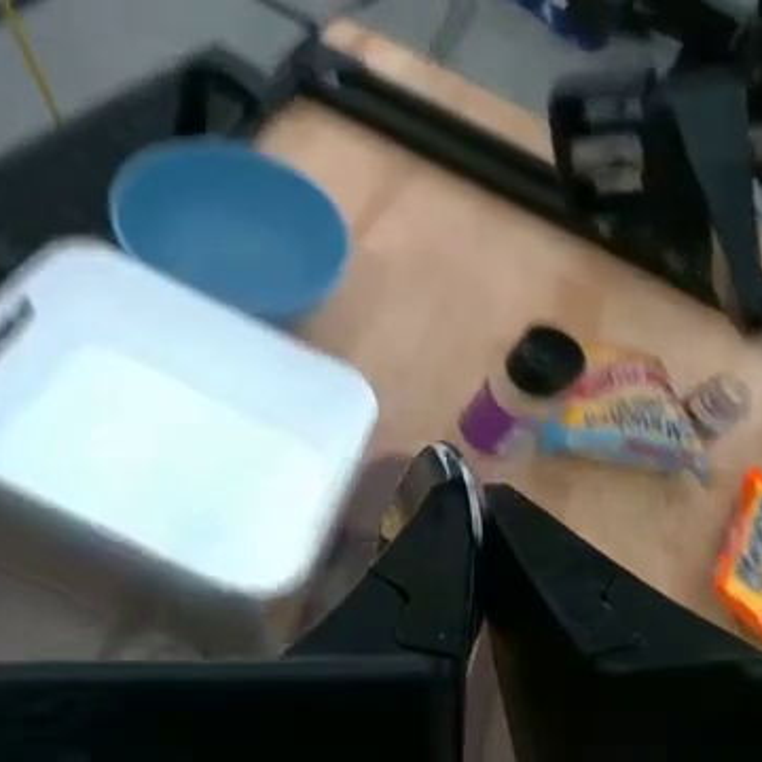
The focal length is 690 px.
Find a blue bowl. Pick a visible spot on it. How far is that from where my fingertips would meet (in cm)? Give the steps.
Where the fingertips would meet: at (464, 508), depth ≈ 11.0 cm
Blue bowl: at (227, 225), depth ≈ 48.4 cm
Ahead = object depth - fingertip depth = 48.4 - 11.0 = 37.4 cm
Right of the fingertips ≈ -13.3 cm
Down from the fingertips ≈ -13.4 cm
Straight-line distance = √(ahead² + right² + down²) = √(37.4² + (-13.3)² + (-13.4)²) = 41.9 cm
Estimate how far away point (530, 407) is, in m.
0.413
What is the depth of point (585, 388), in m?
0.509
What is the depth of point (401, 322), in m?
0.530
